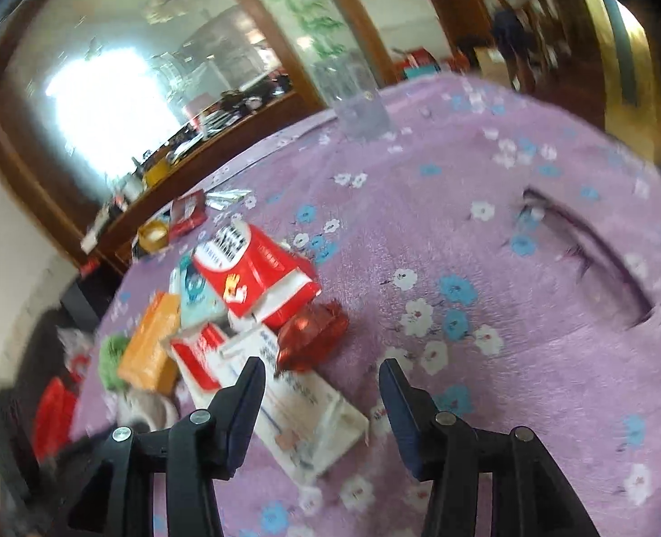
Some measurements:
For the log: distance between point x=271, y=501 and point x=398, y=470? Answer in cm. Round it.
Roughly 8 cm.
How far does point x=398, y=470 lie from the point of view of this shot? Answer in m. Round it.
Its depth is about 0.12 m.
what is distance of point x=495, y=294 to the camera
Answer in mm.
Approximately 160 mm.
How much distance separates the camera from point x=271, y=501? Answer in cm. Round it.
Approximately 12 cm.
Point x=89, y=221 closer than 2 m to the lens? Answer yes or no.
Yes.
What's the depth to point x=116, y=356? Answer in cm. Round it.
I'd estimate 22 cm.
